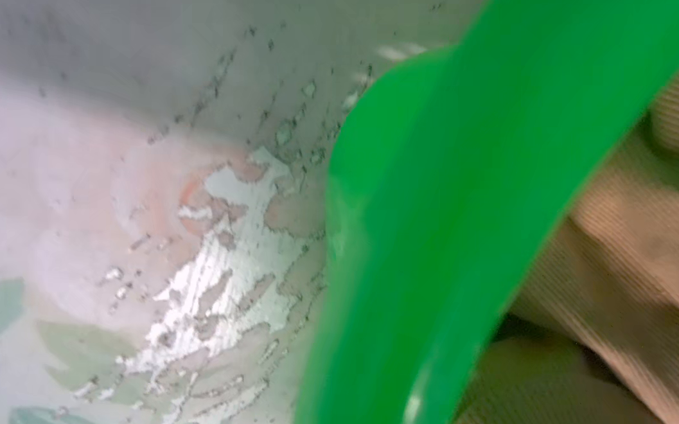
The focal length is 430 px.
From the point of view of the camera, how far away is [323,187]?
0.15 m

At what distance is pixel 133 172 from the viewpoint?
135 mm

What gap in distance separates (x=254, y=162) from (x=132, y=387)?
9.2 cm

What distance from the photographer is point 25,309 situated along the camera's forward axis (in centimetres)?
14.1

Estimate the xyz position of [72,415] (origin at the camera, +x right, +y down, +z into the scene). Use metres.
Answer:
(-0.096, 0.069, 0.159)

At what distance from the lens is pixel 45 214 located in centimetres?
13.3

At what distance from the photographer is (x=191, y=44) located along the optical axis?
0.418 feet

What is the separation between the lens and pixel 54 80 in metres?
0.12

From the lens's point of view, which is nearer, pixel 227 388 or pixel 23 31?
pixel 23 31

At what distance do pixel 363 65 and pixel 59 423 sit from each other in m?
0.16

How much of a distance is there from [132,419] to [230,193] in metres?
0.09

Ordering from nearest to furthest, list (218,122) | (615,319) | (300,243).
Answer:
(615,319)
(218,122)
(300,243)

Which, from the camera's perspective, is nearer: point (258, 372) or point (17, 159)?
point (17, 159)

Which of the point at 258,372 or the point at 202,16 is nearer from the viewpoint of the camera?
the point at 202,16

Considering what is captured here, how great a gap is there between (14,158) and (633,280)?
17.6 cm

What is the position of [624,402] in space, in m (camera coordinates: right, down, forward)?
(0.077, 0.048, 0.110)

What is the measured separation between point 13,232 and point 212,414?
0.312 feet

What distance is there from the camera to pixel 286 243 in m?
0.16

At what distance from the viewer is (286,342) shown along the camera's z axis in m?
0.17

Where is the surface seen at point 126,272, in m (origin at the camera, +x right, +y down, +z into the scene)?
(-0.070, 0.019, 0.146)

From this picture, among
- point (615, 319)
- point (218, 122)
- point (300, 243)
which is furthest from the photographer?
point (300, 243)

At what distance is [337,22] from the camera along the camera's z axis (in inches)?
5.33
